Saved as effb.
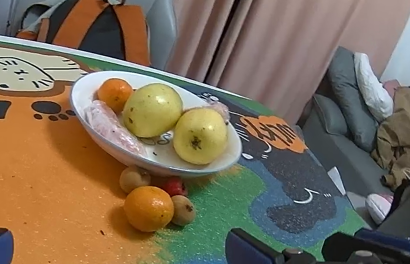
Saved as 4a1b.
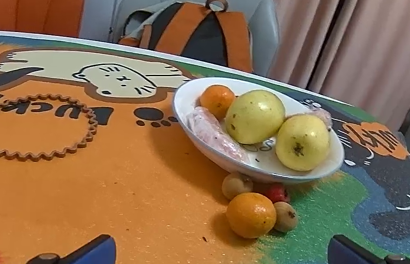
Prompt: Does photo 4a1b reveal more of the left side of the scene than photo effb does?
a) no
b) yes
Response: b)

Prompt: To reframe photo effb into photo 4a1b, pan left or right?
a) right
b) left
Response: b)

